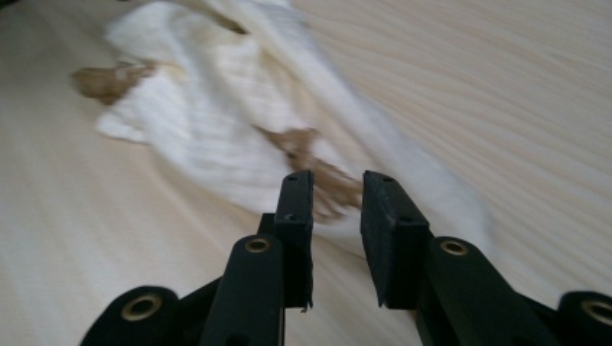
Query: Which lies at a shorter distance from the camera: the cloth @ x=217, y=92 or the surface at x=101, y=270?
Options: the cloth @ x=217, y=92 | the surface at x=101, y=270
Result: the surface at x=101, y=270
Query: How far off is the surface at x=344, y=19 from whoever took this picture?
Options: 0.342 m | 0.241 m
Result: 0.241 m
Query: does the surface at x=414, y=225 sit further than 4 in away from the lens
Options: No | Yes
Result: No
